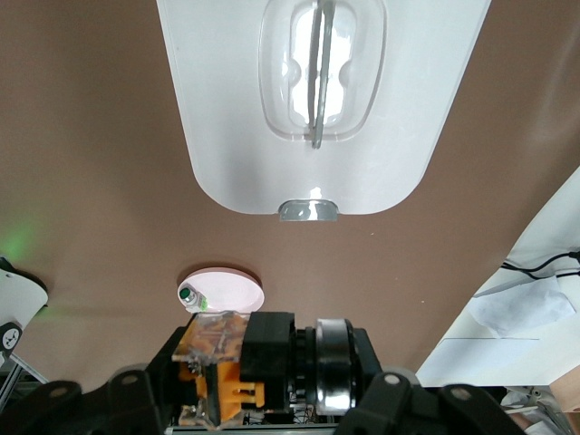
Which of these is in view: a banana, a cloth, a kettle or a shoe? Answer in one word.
Cloth

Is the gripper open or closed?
I can't tell for certain, because the gripper's fingertips aren't clearly visible in this view.

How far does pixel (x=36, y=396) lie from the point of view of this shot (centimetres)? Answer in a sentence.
In camera coordinates, pixel (x=36, y=396) has a depth of 10.2 centimetres.

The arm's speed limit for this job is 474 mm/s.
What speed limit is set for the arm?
474 mm/s

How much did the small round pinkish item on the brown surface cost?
The photo doesn't show its price, so I can't tell.

